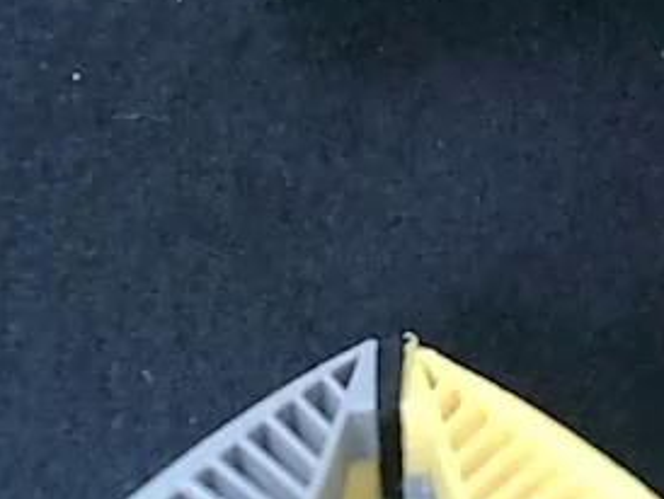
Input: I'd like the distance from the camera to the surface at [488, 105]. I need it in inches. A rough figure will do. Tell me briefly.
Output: The surface at [488, 105] sits 5 in from the camera.
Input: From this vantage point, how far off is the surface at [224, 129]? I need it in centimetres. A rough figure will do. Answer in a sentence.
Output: The distance between the lens and the surface at [224, 129] is 14 cm.
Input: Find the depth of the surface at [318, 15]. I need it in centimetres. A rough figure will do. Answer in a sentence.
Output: The distance from the camera to the surface at [318, 15] is 14 cm.
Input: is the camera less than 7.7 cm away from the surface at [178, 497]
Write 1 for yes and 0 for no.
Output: 0
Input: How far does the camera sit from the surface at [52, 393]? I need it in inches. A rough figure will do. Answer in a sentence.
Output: Measured from the camera, the surface at [52, 393] is 5 in away.
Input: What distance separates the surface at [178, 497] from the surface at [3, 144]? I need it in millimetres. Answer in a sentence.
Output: The segment joining the surface at [178, 497] and the surface at [3, 144] has a length of 60 mm.
